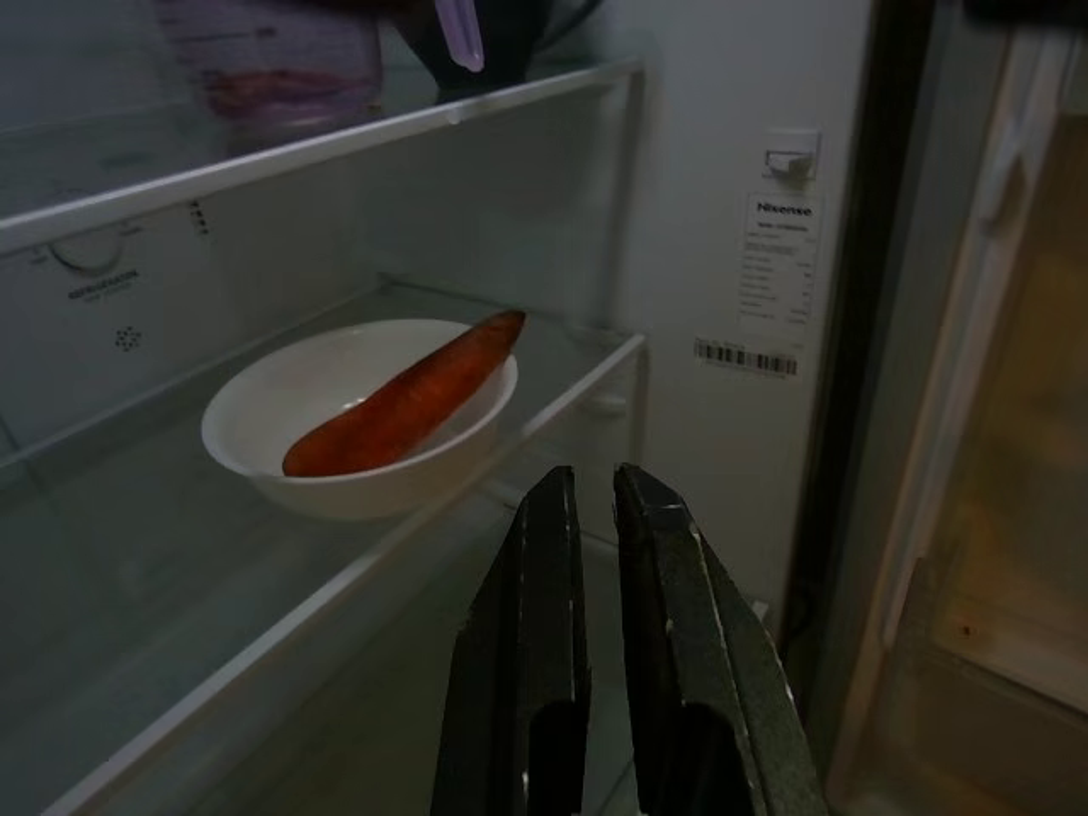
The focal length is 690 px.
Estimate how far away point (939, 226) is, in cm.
33.8
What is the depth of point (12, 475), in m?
0.411
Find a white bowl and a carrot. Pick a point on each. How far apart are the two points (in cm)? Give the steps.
White bowl: at (298, 388), depth ≈ 37.3 cm
Carrot: at (408, 393), depth ≈ 33.1 cm
Offset in the image plane ≈ 6.9 cm
Depth offset = 37.3 - 33.1 = 4.2 cm
Straight-line distance = √(offset in the image plane² + depth offset²) = √(6.9² + 4.2²) = 8.1 cm
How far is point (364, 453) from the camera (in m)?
0.314
